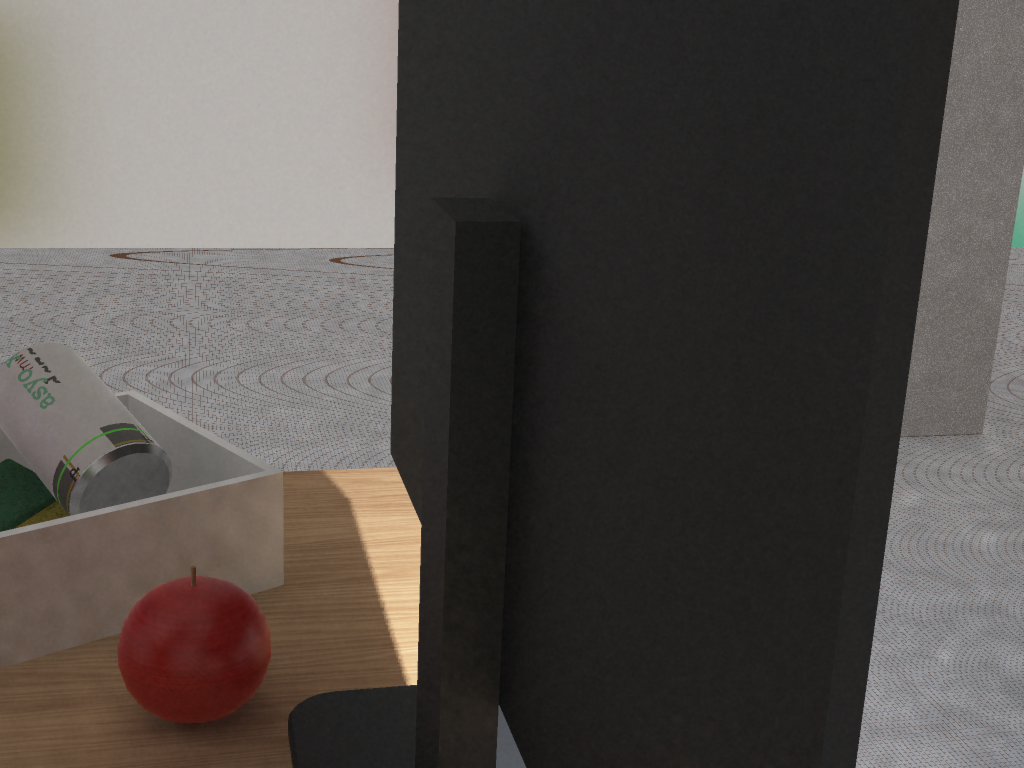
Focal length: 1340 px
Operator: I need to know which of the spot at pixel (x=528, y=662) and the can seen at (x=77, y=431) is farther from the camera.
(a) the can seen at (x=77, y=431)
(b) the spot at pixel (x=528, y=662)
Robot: (a)
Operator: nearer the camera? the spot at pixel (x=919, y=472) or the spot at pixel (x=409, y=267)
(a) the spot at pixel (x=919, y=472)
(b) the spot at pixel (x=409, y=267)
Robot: (b)
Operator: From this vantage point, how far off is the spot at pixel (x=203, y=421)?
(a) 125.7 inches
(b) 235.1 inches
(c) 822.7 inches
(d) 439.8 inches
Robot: (a)
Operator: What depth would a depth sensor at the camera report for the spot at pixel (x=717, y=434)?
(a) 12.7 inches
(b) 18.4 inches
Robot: (a)
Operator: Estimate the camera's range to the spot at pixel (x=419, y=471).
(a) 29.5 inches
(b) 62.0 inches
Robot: (a)
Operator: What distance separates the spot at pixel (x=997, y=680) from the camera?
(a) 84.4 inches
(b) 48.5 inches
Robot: (a)
